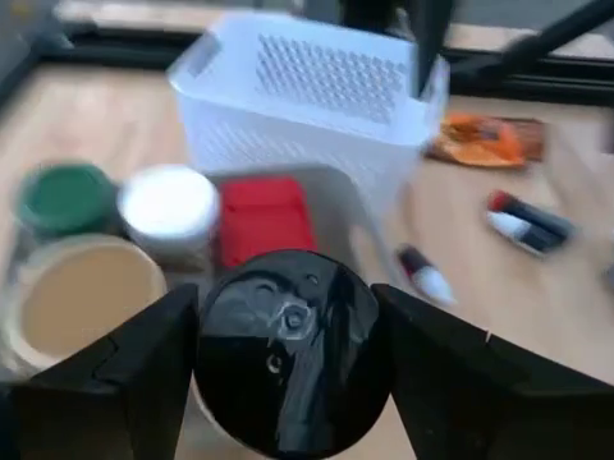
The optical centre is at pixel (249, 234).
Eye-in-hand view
Express the red packet's location in a fingertip-centered frame whose axes match the camera (x right, y down, z forward). Units: centimetres. -> (-0.2, -2.6, 10.9)
